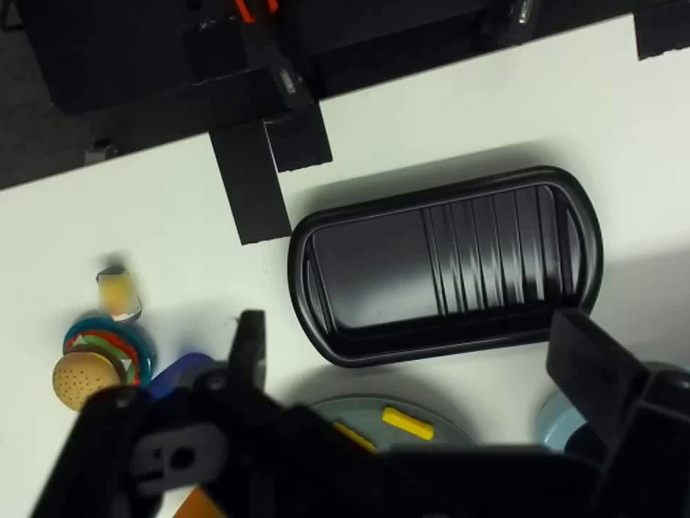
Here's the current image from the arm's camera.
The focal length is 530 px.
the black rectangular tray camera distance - 46.9 cm
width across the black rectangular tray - 14.8 cm
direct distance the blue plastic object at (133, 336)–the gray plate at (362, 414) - 24.7 cm
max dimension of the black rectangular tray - 26.3 cm
